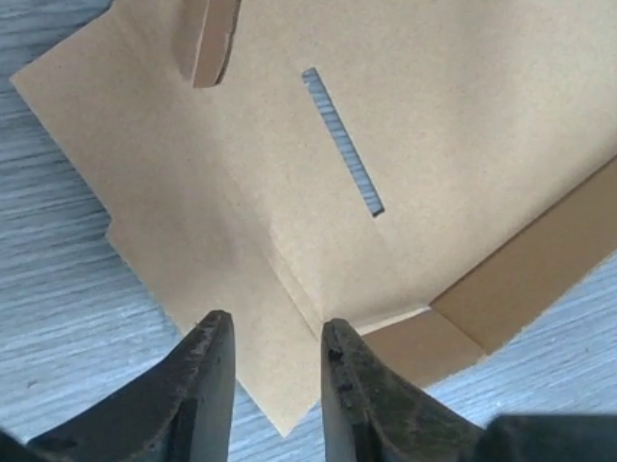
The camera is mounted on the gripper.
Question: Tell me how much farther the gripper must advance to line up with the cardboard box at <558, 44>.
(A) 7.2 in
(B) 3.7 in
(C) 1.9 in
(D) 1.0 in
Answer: B

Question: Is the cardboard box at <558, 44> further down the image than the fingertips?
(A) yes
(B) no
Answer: B

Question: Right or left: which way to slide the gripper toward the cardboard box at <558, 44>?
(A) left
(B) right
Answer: B

